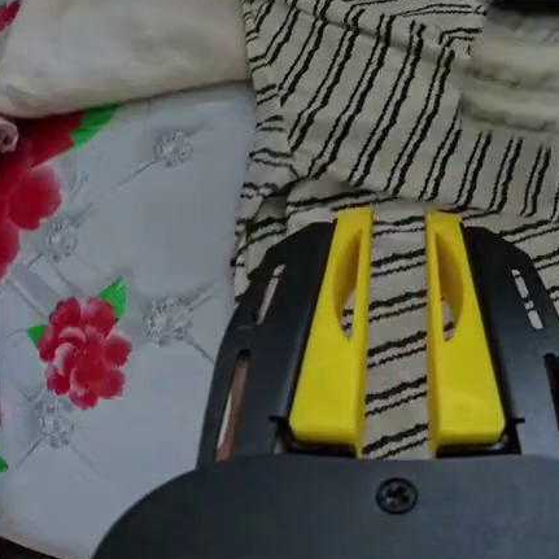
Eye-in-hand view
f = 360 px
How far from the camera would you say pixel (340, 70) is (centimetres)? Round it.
It's 31 cm away.
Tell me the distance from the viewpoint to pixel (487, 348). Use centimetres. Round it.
Looks like 7 cm.
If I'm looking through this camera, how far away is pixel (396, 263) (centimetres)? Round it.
It's roughly 29 cm from the lens.
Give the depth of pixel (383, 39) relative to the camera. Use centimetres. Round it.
It's 30 cm away.
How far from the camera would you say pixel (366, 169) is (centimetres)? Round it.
Pixel (366, 169) sits about 30 cm away.
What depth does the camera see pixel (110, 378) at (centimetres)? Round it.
It's about 29 cm away.
